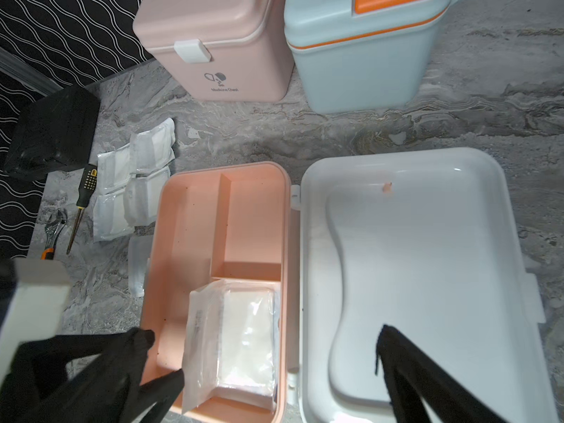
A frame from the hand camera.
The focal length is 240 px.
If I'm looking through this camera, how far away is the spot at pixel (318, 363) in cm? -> 21.2 centimeters
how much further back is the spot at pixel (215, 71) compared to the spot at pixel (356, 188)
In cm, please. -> 11.7 centimeters
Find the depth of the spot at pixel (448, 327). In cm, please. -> 20.2 centimeters
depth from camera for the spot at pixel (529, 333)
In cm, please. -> 18.7 centimeters
